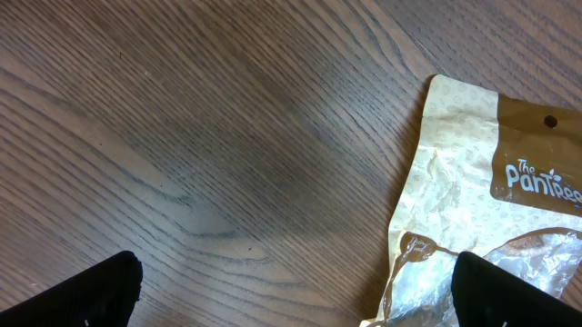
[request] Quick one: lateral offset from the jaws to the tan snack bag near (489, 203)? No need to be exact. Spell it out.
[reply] right by thirteen centimetres
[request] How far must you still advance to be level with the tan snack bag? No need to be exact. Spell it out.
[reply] ten centimetres
